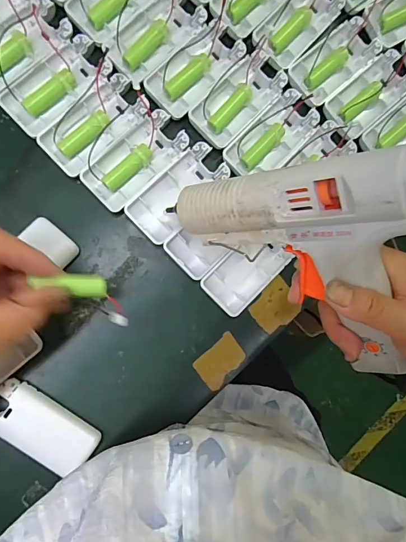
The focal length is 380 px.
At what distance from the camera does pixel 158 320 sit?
0.34 metres

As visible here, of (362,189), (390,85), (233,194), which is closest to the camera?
(362,189)

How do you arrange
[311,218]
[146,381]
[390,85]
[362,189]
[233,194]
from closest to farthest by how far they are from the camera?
[362,189] < [311,218] < [233,194] < [146,381] < [390,85]

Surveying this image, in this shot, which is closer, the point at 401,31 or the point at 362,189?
the point at 362,189

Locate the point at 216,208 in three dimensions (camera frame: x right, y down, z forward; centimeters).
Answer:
(1.0, -4.4, 27.3)

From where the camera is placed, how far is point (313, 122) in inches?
13.81

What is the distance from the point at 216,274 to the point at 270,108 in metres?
0.16

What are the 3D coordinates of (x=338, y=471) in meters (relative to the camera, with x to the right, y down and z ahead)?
(0.090, 0.133, 0.246)

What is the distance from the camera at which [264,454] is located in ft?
0.80

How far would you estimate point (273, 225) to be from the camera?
0.831 feet

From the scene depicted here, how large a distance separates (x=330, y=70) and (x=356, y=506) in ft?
1.18

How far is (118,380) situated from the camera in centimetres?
33.2

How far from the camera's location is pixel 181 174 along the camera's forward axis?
0.35 metres

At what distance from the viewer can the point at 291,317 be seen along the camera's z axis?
34.9 centimetres

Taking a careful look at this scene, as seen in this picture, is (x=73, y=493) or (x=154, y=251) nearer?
(x=73, y=493)

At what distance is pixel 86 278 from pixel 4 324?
64mm

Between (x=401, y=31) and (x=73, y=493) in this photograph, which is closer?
(x=73, y=493)

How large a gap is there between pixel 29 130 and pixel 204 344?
23.9cm

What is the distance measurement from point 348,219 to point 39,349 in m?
0.26

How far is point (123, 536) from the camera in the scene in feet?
0.64

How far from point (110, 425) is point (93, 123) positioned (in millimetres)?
259

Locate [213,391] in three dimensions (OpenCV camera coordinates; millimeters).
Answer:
(10, 109, 338)

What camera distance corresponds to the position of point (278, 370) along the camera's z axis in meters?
0.53
